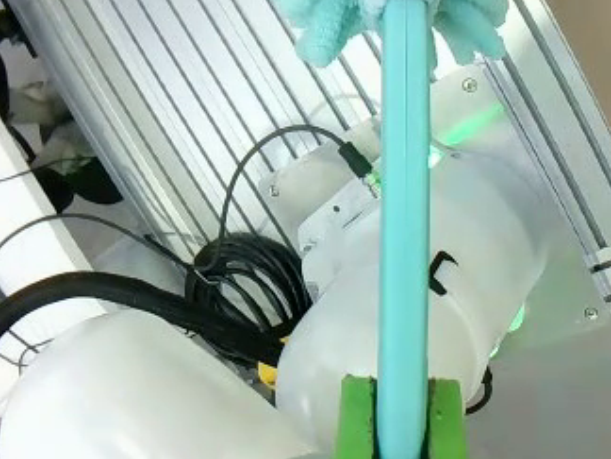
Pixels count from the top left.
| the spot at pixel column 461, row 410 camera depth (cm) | 12.8 |
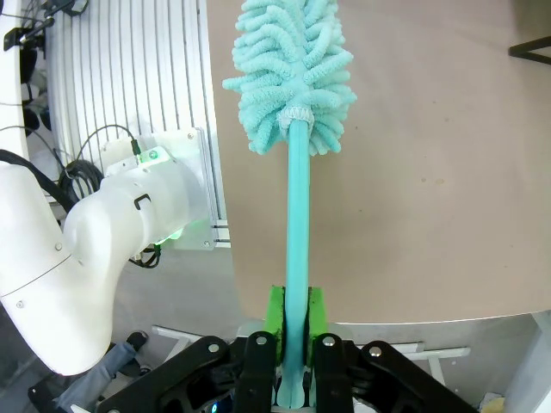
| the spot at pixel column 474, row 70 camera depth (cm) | 29.5 |
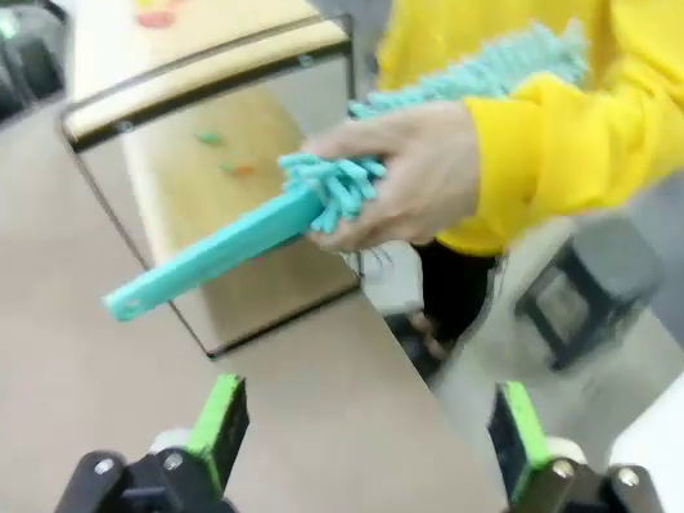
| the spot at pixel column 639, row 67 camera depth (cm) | 30.6 |
